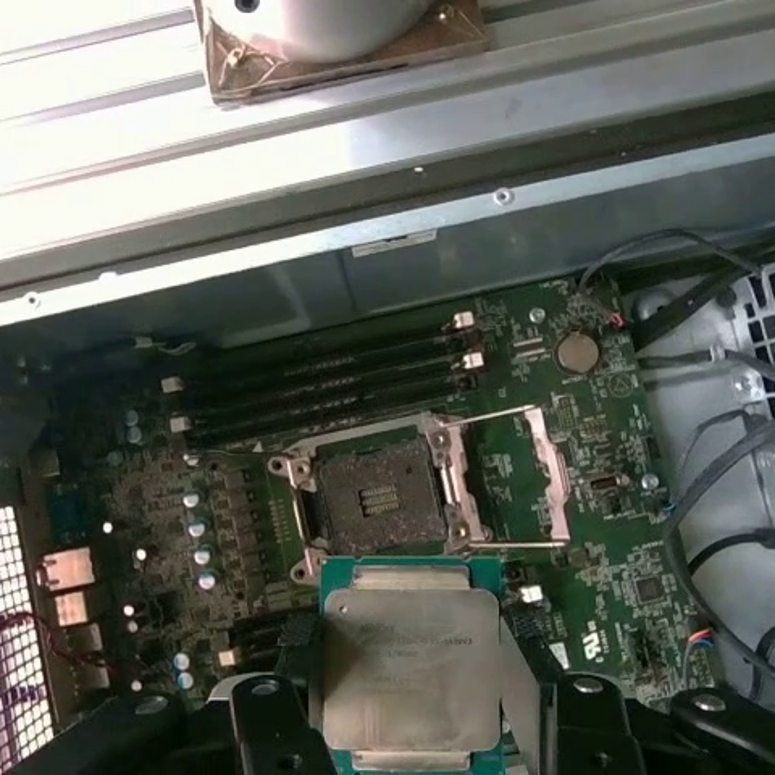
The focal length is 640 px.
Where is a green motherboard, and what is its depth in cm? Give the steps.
Position in the image: (478, 427)
Edges: (106, 582), (664, 481)
Apparent size = sqrt((664 - 106)^2 + (582 - 481)^2) = 567 px
Physical size ≈ 28.4 cm
Depth = focal length * physical size / apparent size = 640 * 28.4 / 567 = 32.1 cm
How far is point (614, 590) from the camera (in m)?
0.317
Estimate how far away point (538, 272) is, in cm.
31.8
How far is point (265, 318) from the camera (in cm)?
30.2
